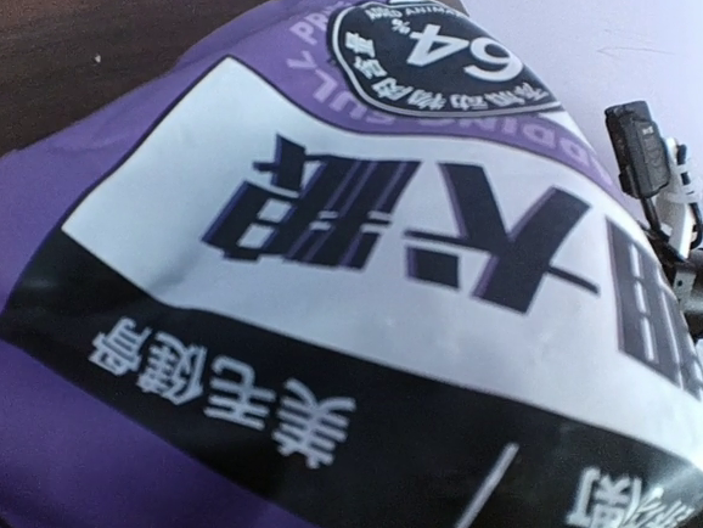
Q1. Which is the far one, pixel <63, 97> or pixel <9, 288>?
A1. pixel <63, 97>

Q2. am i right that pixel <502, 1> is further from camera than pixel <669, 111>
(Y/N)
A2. Y

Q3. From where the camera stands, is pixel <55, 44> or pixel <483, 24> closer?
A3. pixel <55, 44>

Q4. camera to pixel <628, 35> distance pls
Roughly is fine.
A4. roughly 17 in

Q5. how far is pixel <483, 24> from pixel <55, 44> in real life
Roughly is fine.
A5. roughly 24 in

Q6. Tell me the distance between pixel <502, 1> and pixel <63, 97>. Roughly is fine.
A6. roughly 24 in

